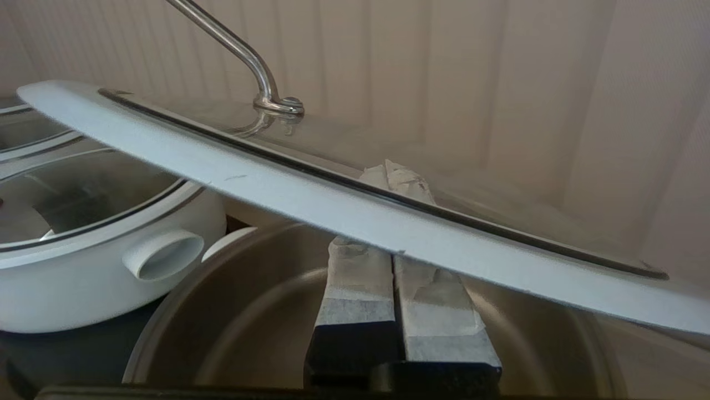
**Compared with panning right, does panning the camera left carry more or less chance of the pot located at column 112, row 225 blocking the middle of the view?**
more

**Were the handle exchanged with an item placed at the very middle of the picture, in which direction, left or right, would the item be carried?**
left

